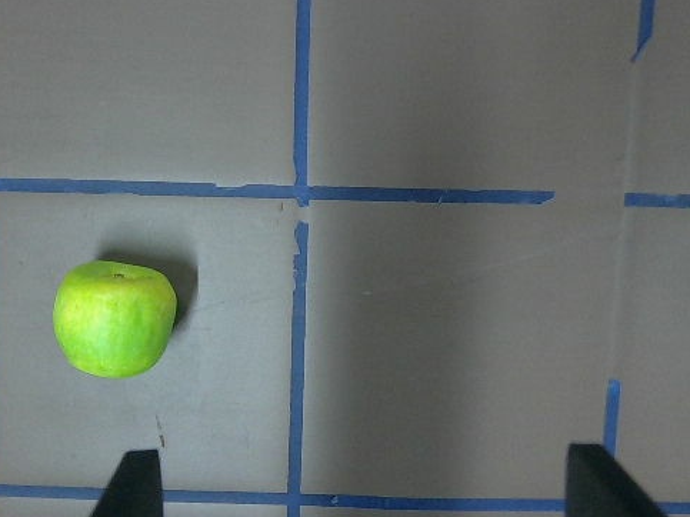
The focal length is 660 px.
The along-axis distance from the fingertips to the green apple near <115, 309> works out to 10.3 inches.
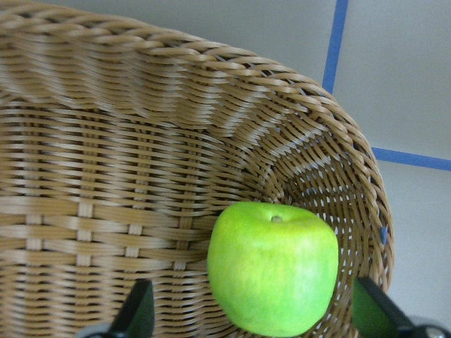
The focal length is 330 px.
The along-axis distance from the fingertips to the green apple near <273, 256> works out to 1.0 inches.
